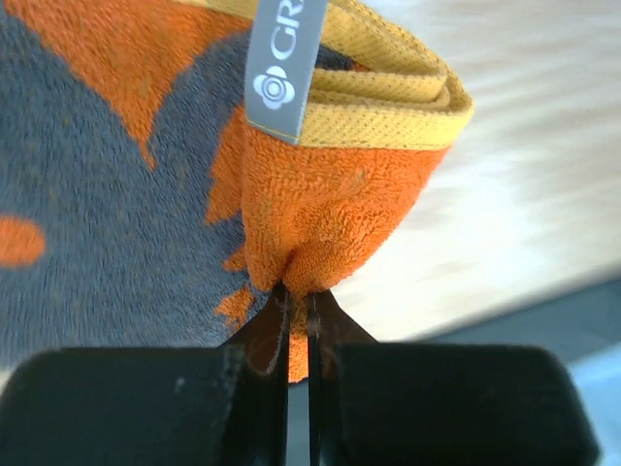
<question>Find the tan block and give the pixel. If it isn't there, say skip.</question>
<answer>skip</answer>
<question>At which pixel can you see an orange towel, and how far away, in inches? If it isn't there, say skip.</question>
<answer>column 334, row 219, 4.5 inches</answer>
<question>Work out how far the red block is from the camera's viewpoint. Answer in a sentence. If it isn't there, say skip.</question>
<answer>skip</answer>
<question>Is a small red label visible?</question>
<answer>no</answer>
